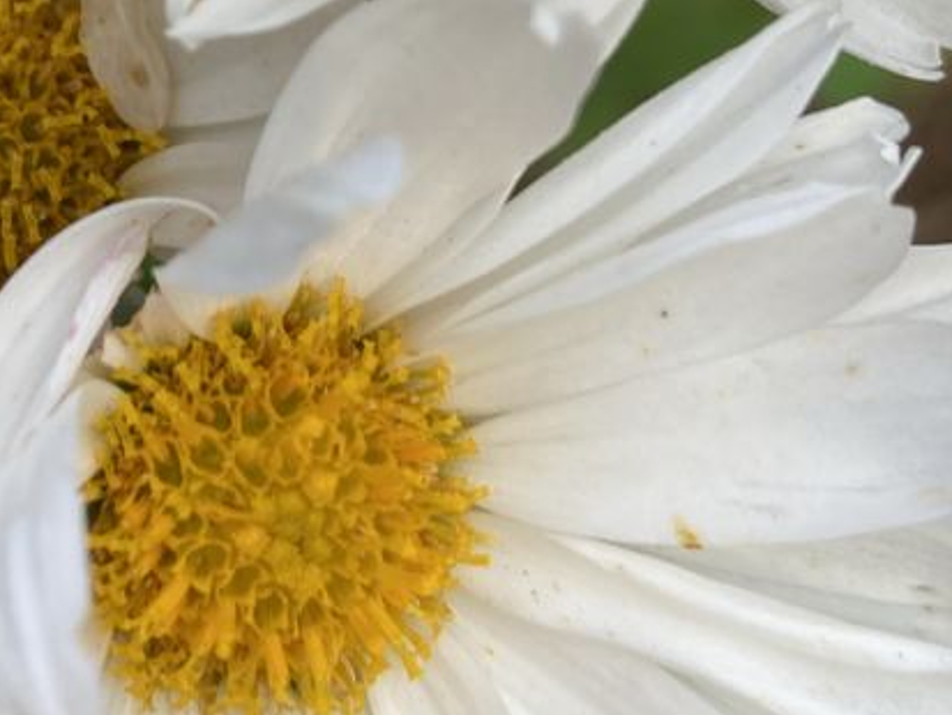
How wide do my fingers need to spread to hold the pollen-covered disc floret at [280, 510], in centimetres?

1.9 cm

